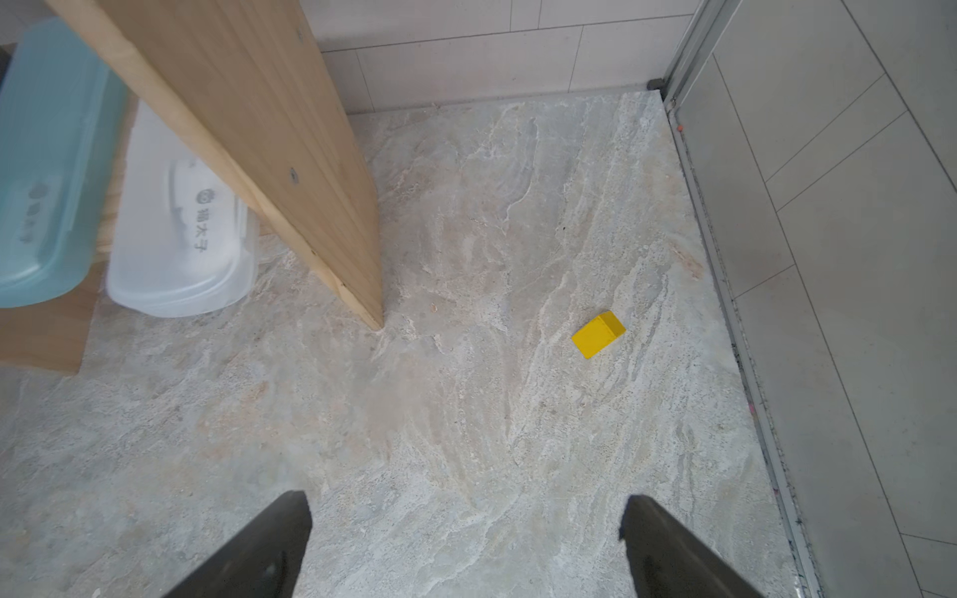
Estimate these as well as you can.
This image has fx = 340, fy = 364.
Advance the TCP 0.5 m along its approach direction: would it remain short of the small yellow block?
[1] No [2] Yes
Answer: [1] No
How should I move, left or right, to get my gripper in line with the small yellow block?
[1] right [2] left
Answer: [1] right
